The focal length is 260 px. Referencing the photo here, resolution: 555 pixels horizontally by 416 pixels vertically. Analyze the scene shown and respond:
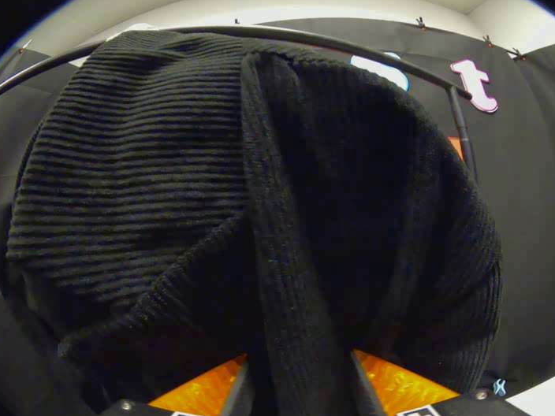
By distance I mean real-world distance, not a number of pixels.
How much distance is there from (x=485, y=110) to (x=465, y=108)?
0.11 metres

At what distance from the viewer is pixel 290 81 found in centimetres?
8.6

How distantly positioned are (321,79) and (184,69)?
63mm

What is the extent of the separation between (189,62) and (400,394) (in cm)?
18.9

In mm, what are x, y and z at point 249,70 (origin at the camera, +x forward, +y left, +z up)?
(88, 12, 64)

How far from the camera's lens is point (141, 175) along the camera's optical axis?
3.50 inches

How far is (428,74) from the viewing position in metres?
0.27

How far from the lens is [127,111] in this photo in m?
0.09

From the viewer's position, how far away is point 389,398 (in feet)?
0.20

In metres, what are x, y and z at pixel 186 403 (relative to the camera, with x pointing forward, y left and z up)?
(0.064, 0.038, -0.083)

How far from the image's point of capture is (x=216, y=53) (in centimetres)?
10.0

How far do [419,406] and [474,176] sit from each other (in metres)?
0.36

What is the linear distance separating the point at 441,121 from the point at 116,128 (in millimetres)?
1001

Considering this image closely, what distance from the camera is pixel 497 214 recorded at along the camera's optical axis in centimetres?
69.8

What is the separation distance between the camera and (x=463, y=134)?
287 millimetres

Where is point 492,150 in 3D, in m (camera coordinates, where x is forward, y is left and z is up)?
(0.704, -0.833, 0.296)

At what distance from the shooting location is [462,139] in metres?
0.29

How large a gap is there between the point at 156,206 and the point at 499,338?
1.30m
